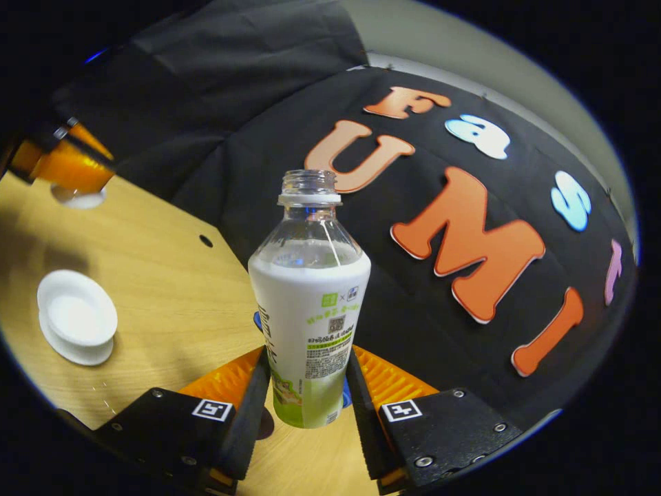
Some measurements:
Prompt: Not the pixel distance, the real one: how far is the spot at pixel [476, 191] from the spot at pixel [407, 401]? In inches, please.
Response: approx. 21.7 in

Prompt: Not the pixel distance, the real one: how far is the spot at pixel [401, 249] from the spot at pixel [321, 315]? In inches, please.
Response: approx. 16.0 in

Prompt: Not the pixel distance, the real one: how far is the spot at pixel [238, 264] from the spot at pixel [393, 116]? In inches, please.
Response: approx. 29.5 in

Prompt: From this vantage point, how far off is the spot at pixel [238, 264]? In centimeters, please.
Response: approx. 60.5 cm

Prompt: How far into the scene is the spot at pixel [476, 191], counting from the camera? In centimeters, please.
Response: approx. 44.1 cm

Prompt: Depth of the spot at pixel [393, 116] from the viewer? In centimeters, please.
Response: approx. 60.4 cm

